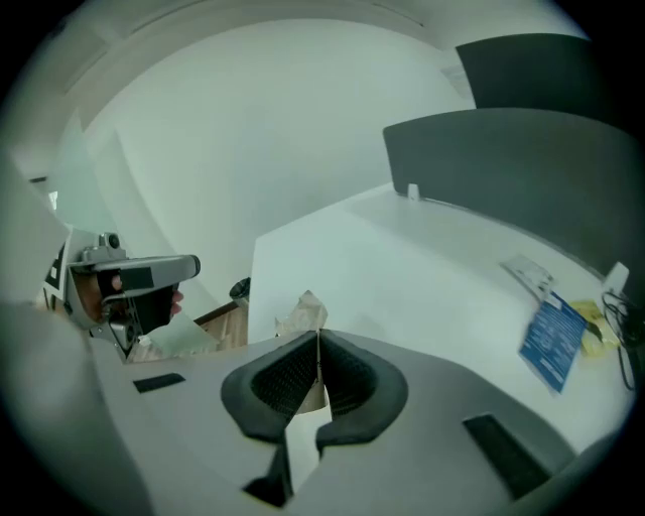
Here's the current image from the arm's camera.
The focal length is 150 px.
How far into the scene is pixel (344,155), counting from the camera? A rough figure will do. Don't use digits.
Four feet.
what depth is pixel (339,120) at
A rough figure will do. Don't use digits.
Four feet.
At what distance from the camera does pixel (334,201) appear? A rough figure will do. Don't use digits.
Four feet.
